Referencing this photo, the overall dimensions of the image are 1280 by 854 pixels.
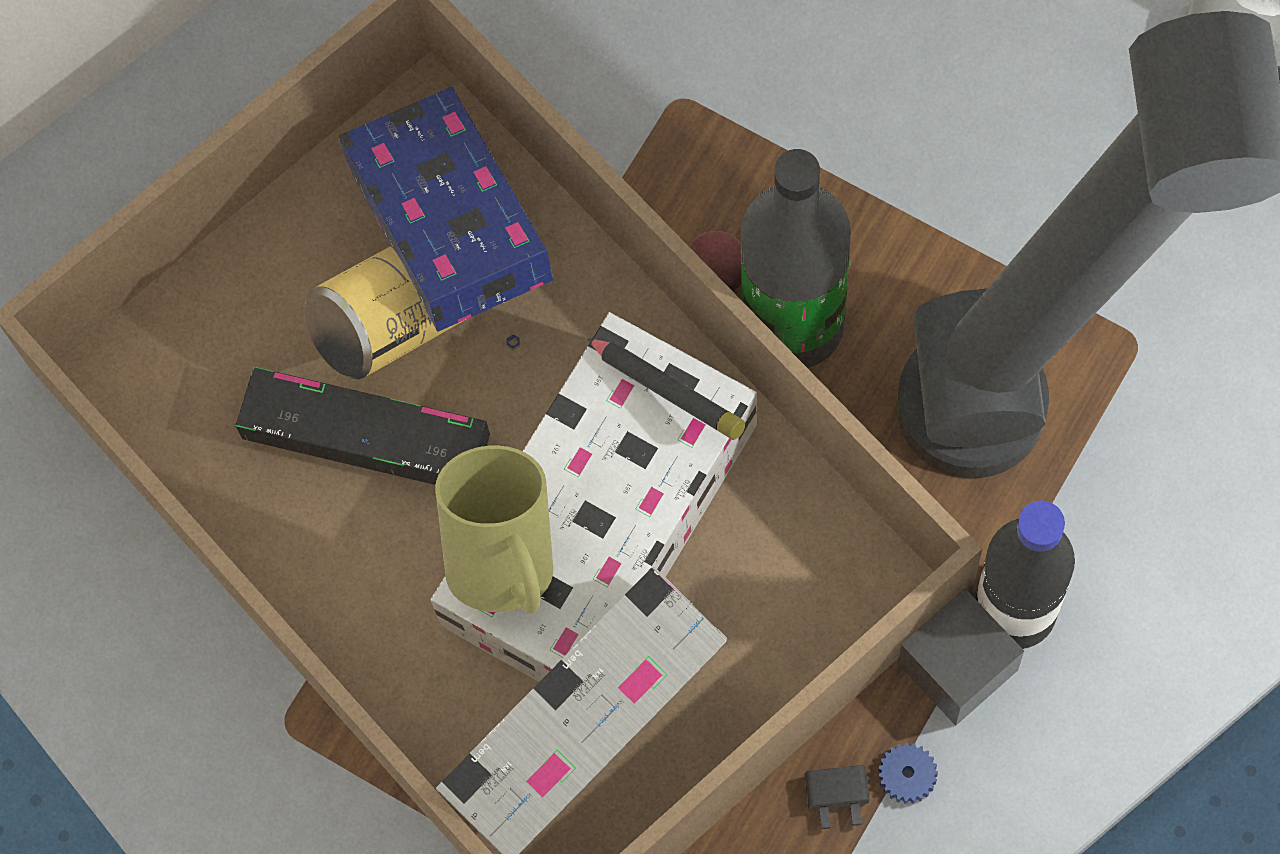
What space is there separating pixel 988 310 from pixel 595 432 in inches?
12.06

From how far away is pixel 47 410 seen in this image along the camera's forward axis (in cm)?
238.4

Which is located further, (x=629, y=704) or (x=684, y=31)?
(x=684, y=31)

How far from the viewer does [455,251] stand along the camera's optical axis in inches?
89.82

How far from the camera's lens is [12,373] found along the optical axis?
94.24 inches

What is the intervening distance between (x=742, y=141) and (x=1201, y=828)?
109.4 centimetres

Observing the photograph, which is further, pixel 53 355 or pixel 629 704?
pixel 53 355

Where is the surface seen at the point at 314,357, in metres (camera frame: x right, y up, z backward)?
(-0.243, 0.052, -2.384)

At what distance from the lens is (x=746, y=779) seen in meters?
2.222

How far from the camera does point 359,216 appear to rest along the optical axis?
2416 mm

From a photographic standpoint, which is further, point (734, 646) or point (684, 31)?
point (684, 31)

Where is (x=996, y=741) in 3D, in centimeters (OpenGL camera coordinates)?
(25.5, -22.5, -228.2)

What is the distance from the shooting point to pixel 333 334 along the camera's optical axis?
2307 millimetres

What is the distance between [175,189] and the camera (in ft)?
7.590

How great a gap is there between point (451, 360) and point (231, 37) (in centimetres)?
31.9

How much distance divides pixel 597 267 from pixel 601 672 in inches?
14.72

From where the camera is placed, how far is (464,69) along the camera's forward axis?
7.892ft
